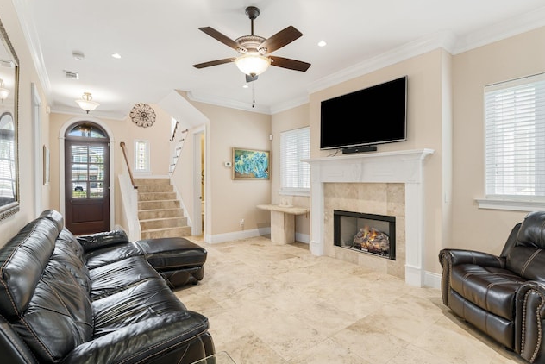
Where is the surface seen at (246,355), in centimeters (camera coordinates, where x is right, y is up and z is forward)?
(-20, -129, 206)

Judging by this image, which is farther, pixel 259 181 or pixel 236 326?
pixel 259 181

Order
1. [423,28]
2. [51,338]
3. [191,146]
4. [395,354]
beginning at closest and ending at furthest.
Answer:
[51,338] < [395,354] < [423,28] < [191,146]

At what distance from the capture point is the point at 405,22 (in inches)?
117

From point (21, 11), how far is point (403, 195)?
4438 millimetres

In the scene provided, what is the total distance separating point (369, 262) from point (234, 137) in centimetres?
357

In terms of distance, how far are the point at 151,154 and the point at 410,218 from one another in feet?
24.2

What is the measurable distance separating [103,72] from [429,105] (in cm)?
462

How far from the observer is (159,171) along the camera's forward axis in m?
8.55

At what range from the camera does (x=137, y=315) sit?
174cm

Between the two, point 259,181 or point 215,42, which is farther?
point 259,181

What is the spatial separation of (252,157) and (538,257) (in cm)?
476

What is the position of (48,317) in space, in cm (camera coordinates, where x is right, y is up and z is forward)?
(-97, -59, 120)

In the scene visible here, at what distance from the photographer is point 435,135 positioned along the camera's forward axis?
129 inches

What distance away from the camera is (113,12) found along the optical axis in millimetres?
2743

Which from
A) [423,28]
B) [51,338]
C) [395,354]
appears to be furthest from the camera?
[423,28]

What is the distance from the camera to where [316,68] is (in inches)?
163

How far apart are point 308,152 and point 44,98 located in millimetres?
4751

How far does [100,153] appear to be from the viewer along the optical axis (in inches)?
268

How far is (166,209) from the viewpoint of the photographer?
648 centimetres

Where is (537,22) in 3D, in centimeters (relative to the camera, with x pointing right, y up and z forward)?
(268, 161, 280)

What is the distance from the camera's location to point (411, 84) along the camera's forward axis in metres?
3.50

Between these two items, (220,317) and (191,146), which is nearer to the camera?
(220,317)
